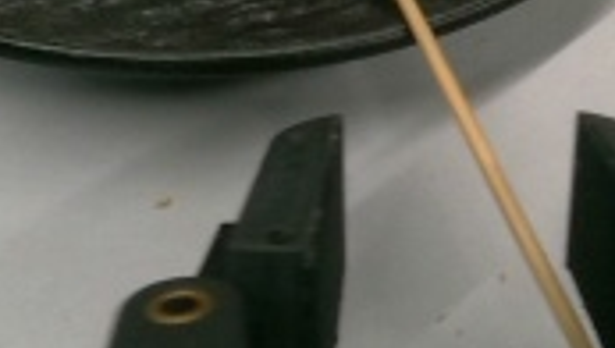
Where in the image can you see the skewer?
[446, 83]

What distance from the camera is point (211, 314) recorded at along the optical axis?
0.222 feet

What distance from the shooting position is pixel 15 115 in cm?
13.3

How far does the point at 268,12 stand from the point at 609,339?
0.067 metres

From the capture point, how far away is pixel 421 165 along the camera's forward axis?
0.131 m

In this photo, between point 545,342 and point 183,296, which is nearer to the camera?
point 183,296

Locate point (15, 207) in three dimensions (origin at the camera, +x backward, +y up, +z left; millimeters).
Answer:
(-128, -5, 46)

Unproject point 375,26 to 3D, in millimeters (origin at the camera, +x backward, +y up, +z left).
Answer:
(-116, 22, -10)

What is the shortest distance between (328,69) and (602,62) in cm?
5.1

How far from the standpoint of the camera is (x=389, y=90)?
0.445 feet

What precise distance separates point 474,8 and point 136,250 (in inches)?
2.56

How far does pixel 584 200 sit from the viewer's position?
91mm

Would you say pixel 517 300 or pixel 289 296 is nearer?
pixel 289 296

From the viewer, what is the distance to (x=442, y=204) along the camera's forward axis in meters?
0.129

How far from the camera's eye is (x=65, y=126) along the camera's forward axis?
13.3 centimetres

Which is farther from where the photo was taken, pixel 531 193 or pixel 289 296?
pixel 531 193

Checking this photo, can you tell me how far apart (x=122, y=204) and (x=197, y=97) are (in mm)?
22

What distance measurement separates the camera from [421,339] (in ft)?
0.397
